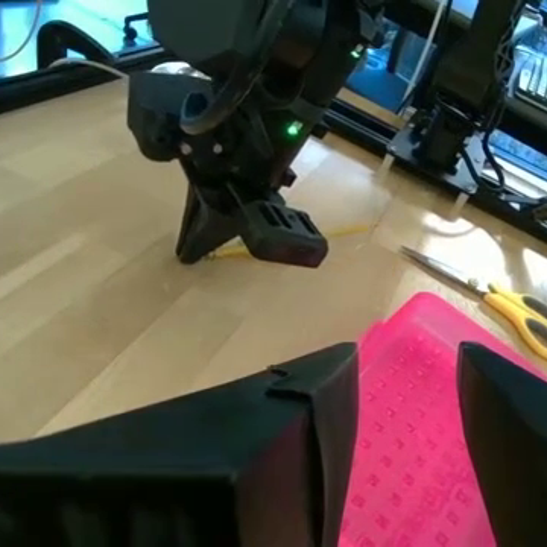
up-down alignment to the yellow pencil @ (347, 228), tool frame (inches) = 2.6 down
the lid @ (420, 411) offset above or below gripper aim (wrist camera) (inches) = 5.9 down
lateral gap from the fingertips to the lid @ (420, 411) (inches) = 1.6 to the right
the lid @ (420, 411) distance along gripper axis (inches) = 7.8
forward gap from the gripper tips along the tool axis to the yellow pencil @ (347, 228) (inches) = 15.2
